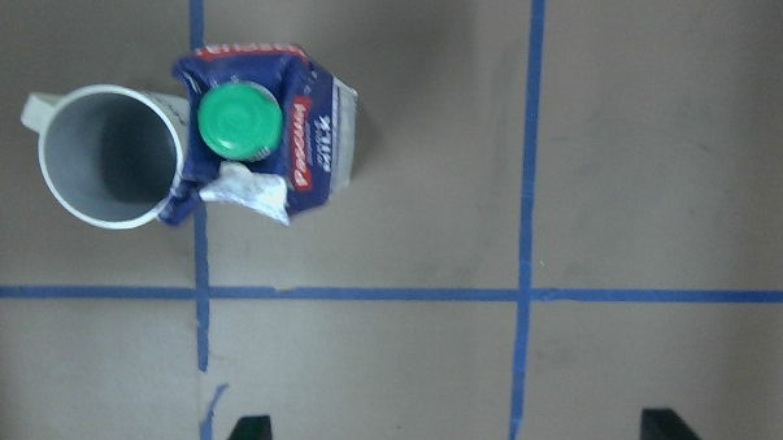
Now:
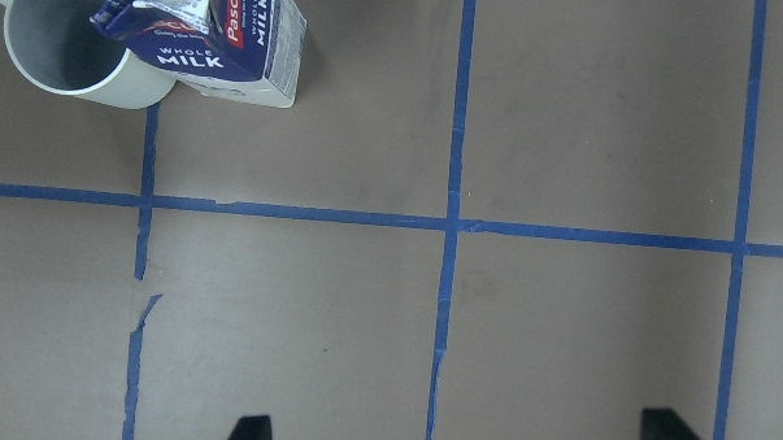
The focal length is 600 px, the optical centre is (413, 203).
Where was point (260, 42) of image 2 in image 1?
[326, 168]
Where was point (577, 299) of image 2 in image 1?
[658, 361]
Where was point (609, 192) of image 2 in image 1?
[691, 251]
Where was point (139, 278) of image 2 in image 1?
[203, 369]
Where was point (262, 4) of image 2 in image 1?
[325, 125]
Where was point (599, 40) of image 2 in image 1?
[679, 88]
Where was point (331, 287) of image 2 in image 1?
[402, 366]
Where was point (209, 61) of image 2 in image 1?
hidden
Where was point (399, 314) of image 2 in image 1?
[473, 388]
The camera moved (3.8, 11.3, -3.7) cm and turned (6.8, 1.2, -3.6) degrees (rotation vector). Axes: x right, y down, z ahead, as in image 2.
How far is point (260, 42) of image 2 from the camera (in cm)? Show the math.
Match in image 1: (326, 168)
Lens distortion: small
Corrected for the turn = (326, 168) rotated by (-6.8, -1.2, 3.6) degrees = (313, 233)
Shift in y = 233 - 42 = 191 px
Pixels from centre = 233 - 203 = 30 px
Depth = (focal length * move down - pixels from centre * move ahead) / shift = (600 * 11.3 - 30 * (-3.7)) / 191 = (6780 - (-111)) / 191 = 6891 / 191 = 36.1 cm
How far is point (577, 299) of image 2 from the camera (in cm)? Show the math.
Match in image 1: (658, 361)
Lens distortion: small
Corrected for the turn = (658, 361) rotated by (-6.8, -1.2, 3.6) degrees = (640, 454)
Shift in y = 454 - 299 = 155 px
Pixels from centre = 454 - 203 = 251 px
Depth = (focal length * move down - pixels from centre * move ahead) / shift = (600 * 11.3 - 251 * (-3.7)) / 155 = (6780 - (-928.7)) / 155 = 7708.7 / 155 = 49.7 cm
